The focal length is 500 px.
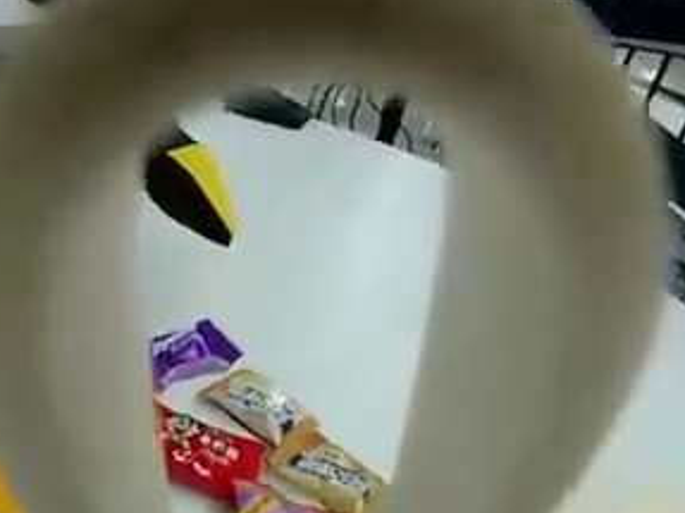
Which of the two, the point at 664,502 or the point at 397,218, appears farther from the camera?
the point at 397,218

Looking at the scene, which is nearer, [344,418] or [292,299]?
[344,418]

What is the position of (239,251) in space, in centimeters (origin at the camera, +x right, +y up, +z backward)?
(-5.7, 0.3, -28.1)

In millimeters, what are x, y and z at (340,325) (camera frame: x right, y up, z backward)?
(-1, -35, -250)

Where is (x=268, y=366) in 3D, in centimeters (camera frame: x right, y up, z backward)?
(-3.1, -4.6, -20.5)

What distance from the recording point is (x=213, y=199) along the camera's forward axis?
0.199 meters

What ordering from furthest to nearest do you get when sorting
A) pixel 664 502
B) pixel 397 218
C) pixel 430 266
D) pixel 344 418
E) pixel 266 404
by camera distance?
pixel 397 218, pixel 430 266, pixel 664 502, pixel 344 418, pixel 266 404

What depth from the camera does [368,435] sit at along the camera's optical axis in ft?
0.628

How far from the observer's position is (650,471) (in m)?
0.252

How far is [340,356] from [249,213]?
0.136 meters

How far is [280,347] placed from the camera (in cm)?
21.9

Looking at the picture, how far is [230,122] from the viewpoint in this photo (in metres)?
0.509

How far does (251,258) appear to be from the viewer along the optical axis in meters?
0.277

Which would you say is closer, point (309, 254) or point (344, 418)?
point (344, 418)

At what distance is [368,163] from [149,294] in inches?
13.92

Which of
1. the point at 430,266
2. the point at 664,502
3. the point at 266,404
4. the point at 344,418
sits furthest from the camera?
the point at 430,266

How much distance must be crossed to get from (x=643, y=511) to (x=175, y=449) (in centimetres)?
24.4

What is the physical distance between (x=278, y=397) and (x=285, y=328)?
5.5 centimetres

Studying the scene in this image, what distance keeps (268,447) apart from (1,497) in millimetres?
91

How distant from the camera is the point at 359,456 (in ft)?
0.587

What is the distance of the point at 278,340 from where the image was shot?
0.733 feet

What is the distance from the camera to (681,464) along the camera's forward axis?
0.276 m

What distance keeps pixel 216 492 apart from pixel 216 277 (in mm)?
130
